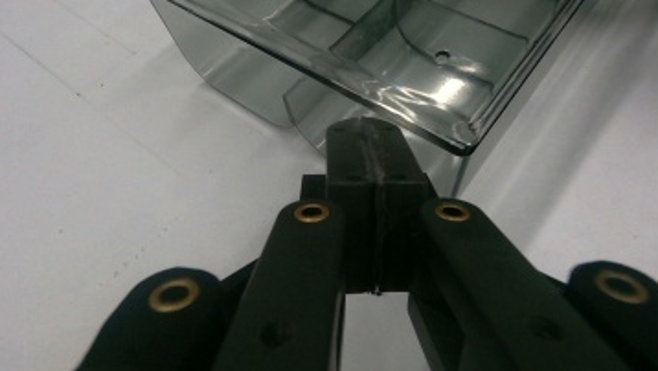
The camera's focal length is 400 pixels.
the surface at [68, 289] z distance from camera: 131 millimetres
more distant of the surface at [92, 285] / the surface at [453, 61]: the surface at [453, 61]
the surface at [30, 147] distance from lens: 162 millimetres
